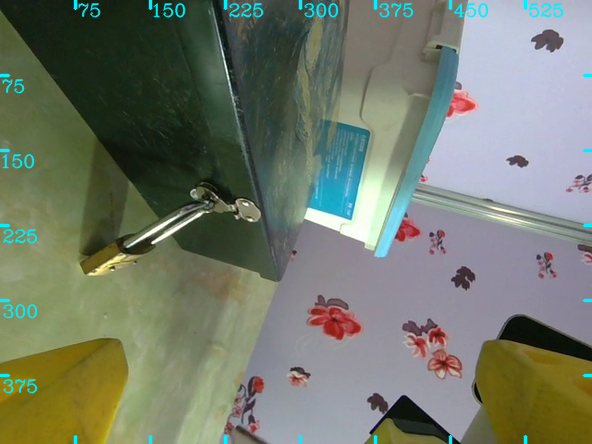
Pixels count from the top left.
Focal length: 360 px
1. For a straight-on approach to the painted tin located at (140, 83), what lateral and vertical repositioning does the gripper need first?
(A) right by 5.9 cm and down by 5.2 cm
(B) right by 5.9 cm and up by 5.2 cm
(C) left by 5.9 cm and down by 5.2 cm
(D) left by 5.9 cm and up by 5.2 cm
D
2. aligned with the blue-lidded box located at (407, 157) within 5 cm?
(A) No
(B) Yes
A
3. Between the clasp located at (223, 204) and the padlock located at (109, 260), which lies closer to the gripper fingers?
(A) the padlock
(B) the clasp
B
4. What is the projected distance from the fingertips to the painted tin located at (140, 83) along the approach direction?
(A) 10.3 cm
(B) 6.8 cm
B
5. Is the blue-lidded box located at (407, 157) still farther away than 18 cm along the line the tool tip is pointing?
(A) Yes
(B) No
A
